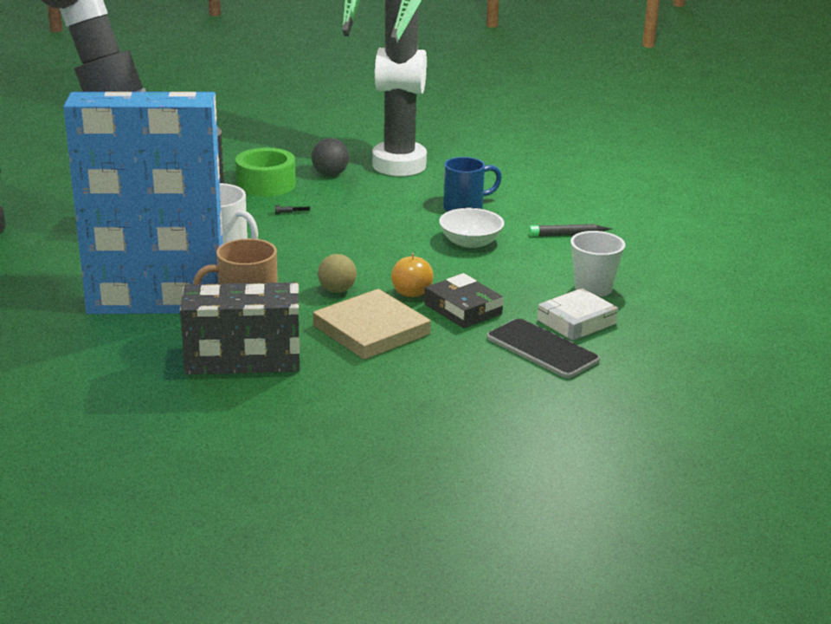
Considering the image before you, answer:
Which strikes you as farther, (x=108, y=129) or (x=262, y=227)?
(x=262, y=227)

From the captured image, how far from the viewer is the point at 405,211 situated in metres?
2.196

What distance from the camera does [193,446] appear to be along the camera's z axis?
158.0 centimetres

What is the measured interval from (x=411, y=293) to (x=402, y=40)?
53.5 cm

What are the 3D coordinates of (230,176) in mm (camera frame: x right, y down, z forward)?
(-325, -238, 2312)

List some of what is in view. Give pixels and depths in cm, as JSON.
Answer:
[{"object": "marker", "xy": [564, 230], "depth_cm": 211.8}, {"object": "phone", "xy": [544, 347], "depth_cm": 179.1}]

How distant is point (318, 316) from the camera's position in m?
1.828

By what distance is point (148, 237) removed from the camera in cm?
181.0

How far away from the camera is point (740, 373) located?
176.1 cm

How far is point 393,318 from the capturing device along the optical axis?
5.989 ft

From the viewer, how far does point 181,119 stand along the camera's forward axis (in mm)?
1732

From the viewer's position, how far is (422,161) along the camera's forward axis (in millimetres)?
2336

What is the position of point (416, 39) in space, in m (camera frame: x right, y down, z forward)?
(0.002, -0.464, 2.240)

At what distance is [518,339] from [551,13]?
1663mm

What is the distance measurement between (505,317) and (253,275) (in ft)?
1.207

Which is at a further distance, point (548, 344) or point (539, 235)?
point (539, 235)

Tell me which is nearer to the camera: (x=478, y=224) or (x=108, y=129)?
(x=108, y=129)

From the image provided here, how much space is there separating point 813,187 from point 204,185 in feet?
3.714
